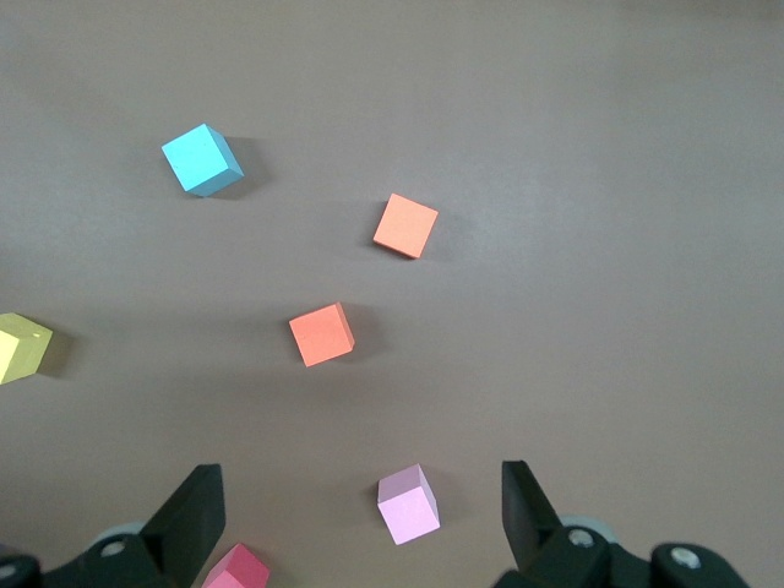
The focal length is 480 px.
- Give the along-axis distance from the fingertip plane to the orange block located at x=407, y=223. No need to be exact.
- 16 in.
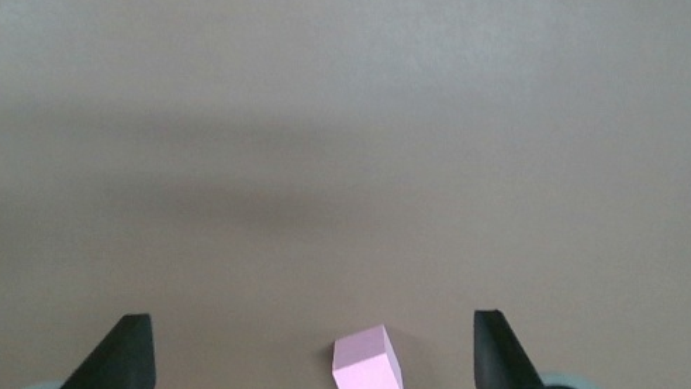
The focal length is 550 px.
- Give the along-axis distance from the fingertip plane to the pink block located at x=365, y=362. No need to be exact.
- 14 in.
